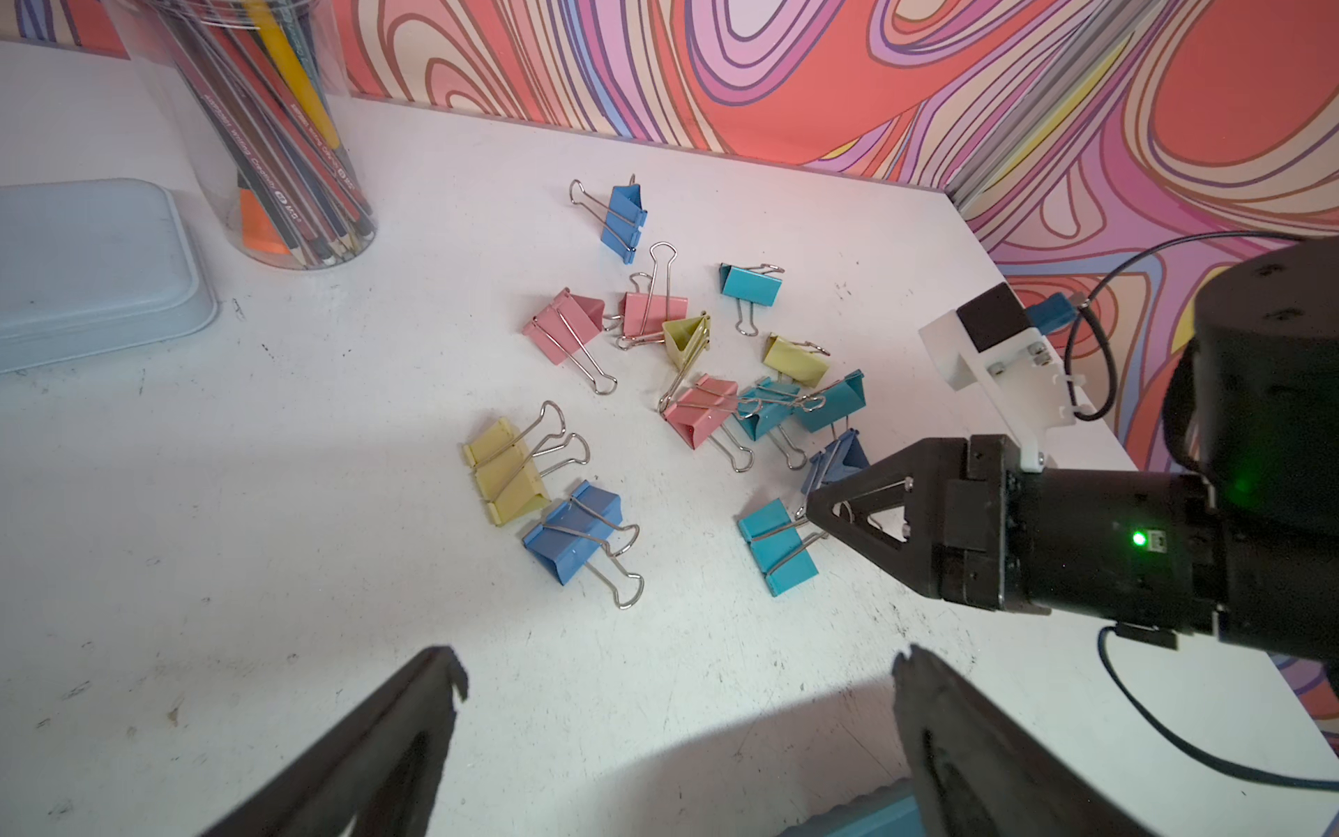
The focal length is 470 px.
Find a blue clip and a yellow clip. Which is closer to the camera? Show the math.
Blue clip: pixel (844, 396), depth ≈ 34.6 cm
Yellow clip: pixel (797, 361), depth ≈ 39.4 cm
Depths: 34.6 < 39.4
Closer to the camera: blue clip
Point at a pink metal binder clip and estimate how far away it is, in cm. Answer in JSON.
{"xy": [560, 329], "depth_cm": 31.1}
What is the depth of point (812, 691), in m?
0.283
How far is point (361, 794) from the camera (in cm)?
7.0
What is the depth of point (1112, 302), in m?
0.588
